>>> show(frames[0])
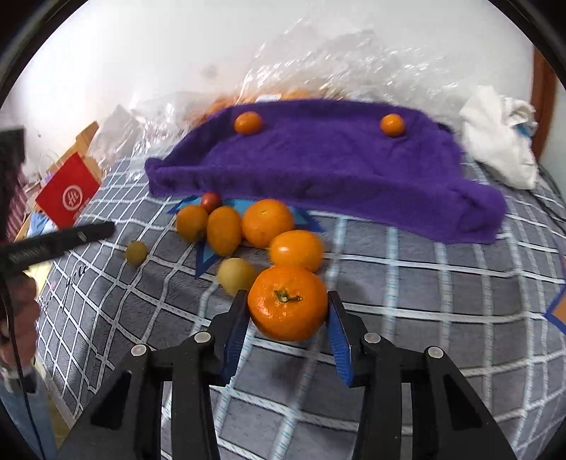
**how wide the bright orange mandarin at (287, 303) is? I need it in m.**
0.039 metres wide.

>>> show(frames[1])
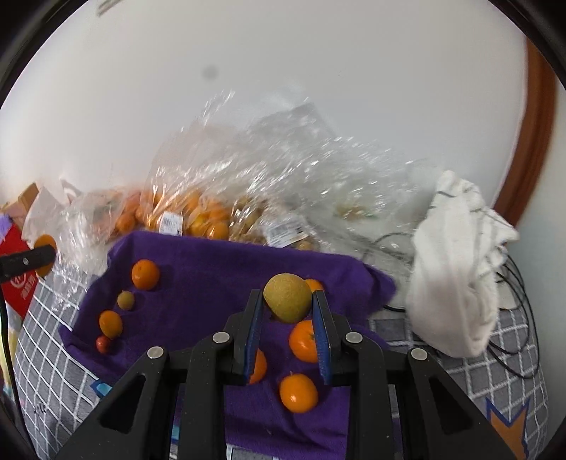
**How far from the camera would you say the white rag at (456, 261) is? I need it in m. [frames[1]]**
Its depth is about 0.171 metres.

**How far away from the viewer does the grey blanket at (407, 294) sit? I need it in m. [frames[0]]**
It's 0.128 metres away.

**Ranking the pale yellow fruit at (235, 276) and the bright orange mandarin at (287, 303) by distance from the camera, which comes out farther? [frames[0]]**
The pale yellow fruit lies farther out.

